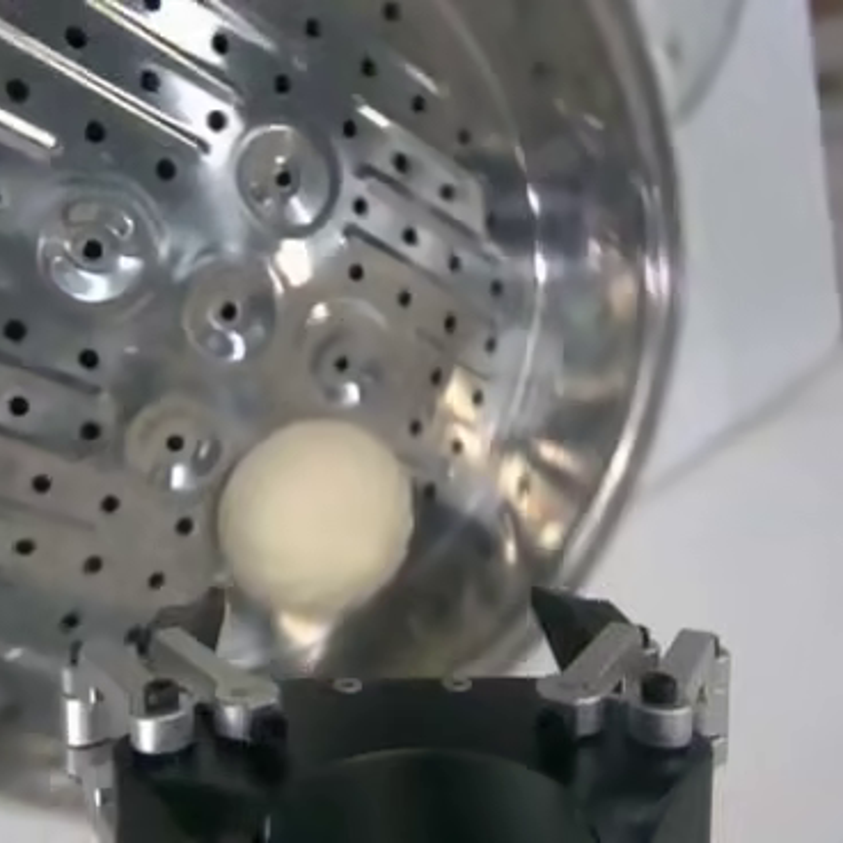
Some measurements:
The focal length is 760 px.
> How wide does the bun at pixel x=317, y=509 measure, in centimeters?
7.8 cm
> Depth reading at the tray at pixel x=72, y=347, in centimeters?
25.2 cm
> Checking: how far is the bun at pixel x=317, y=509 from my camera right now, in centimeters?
27.8 cm
